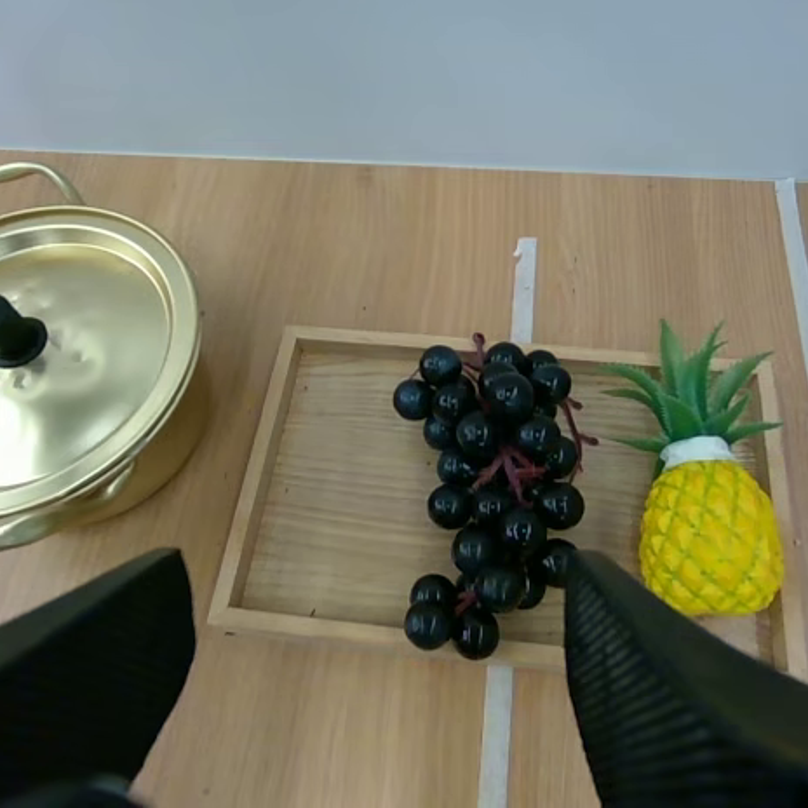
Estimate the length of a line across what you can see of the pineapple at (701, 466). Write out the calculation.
Physical size ≈ 10.9 cm
Edge pixels: (685, 358), (723, 613)
Size in pixels = √((723 − 685)² + (613 − 358)²) = 258 px
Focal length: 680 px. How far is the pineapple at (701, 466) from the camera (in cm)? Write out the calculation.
Distance from the camera = focal length × physical size / size in pixels = 680 × 10.9 / 258 = 28.7 cm
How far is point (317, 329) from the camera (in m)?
0.373
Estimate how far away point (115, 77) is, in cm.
41.9
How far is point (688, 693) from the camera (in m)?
0.069
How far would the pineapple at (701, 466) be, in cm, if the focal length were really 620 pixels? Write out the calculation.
Distance from the camera = focal length × physical size / size in pixels = 620 × 10.9 / 258 = 26.2 cm
